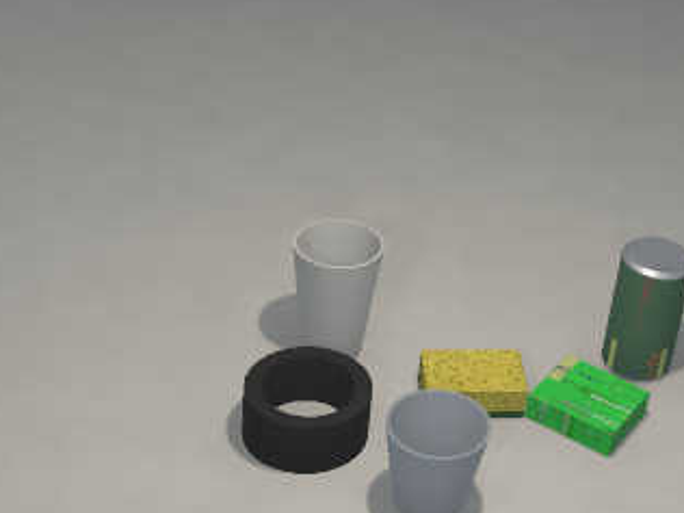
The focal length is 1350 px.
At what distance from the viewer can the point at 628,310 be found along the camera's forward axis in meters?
1.191

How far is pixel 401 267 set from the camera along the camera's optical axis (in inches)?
53.59

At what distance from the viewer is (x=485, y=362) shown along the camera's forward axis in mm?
1189

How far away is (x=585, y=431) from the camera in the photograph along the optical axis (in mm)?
1144

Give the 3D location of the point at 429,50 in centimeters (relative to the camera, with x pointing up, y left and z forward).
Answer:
(27.0, -11.3, 178.3)

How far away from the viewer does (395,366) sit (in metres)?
1.230

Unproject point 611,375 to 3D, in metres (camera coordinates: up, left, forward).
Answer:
(-0.107, -0.237, 1.191)

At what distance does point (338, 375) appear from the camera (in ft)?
3.805

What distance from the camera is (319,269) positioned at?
1161 millimetres

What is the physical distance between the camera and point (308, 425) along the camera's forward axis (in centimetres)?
108.8

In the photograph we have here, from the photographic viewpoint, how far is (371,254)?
1.214m
